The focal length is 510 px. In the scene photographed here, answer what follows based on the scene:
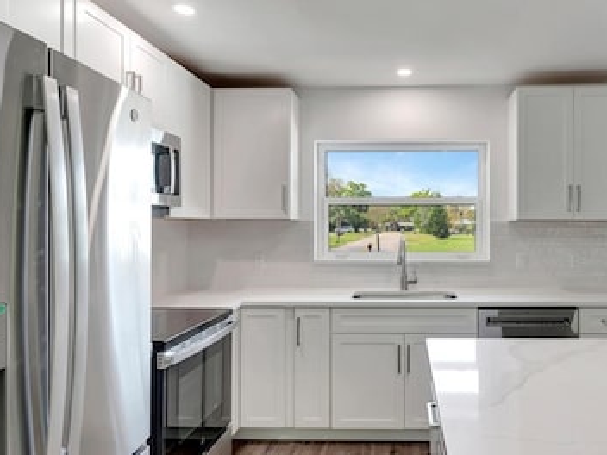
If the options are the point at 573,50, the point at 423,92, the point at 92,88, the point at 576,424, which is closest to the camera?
the point at 576,424

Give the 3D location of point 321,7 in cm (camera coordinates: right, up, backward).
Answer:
(10, 106, -242)

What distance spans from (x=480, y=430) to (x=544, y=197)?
2550mm

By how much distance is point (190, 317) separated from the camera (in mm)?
2631

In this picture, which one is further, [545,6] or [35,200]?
[545,6]

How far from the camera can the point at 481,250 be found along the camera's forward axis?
12.1ft

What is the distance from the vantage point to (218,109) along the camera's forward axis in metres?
3.65

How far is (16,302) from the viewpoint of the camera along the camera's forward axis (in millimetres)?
1186

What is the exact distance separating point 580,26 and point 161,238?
2871mm

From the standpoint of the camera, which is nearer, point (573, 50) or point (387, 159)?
point (573, 50)

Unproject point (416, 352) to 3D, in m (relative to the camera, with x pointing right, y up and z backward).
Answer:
(0.73, -0.79, -3.14)

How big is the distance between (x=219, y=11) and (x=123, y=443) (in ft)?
6.32

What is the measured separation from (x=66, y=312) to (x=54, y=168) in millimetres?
329

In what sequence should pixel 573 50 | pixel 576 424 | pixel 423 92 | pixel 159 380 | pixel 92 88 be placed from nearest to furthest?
1. pixel 576 424
2. pixel 92 88
3. pixel 159 380
4. pixel 573 50
5. pixel 423 92

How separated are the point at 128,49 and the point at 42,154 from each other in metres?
1.52

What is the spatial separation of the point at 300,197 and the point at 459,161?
49.0 inches

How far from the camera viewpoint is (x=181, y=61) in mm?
3427

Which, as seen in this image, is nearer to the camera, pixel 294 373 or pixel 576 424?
pixel 576 424

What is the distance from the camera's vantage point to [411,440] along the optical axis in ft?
10.6

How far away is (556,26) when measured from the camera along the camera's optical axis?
2456 mm

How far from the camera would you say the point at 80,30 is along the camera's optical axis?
2.18m

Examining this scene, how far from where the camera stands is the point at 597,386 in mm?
1378

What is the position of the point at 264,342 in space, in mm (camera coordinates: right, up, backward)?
(-217, -719, -3295)
